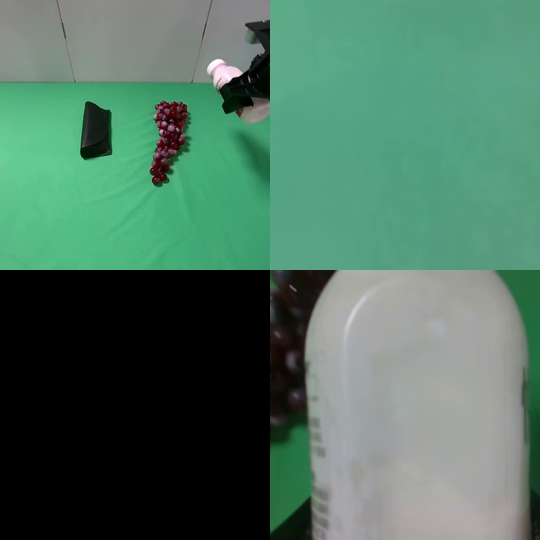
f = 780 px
Prompt: So how far away from us is the surface at [306, 247] in this picture? Roughly is fine. Tell me briefly.
Response: Approximately 37 centimetres.

Prompt: please estimate depth for the surface at [449, 26]
Roughly is fine. Tell me briefly.
Response: 44 centimetres or so.

Prompt: Depth of the surface at [291, 234] from the viewer? Roughly is fine. Tell me briefly.
Response: Depth: 37 centimetres.

Prompt: How much distance separates the camera from the surface at [278, 255]? Roughly is fine. Tell me briefly.
Response: Somewhere near 37 centimetres.

Prompt: Checking: how far is the surface at [377, 241] from my camera right now? Roughly is fine. Tell me briefly.
Response: Depth: 37 centimetres.

